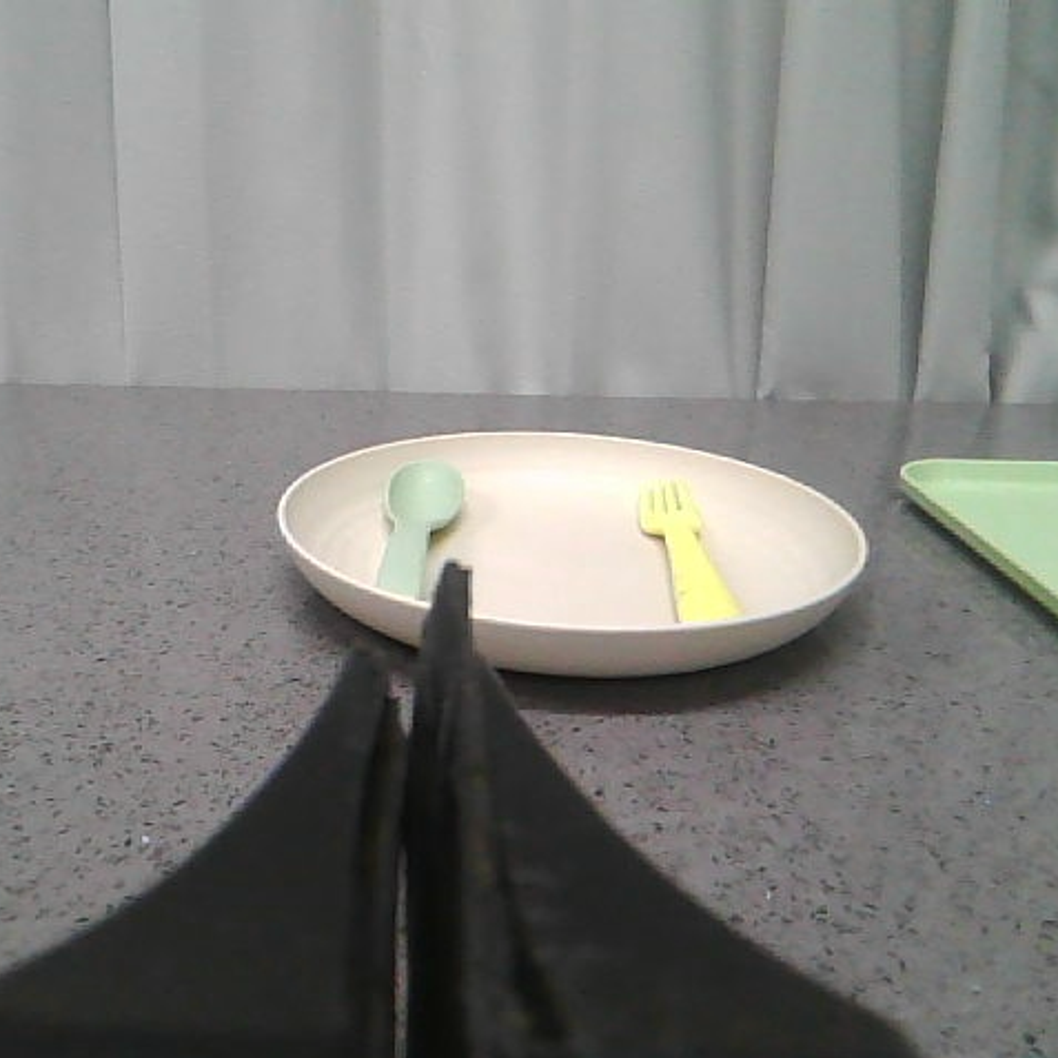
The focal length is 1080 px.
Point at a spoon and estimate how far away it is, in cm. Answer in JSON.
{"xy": [422, 500], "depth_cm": 48.4}
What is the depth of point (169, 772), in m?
0.308
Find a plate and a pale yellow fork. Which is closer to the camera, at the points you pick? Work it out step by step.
Plate: pixel (571, 588), depth ≈ 43.0 cm
Pale yellow fork: pixel (670, 515), depth ≈ 49.0 cm
Depths: 43.0 < 49.0
Closer to the camera: plate
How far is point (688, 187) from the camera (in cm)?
73.6
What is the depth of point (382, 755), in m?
0.104
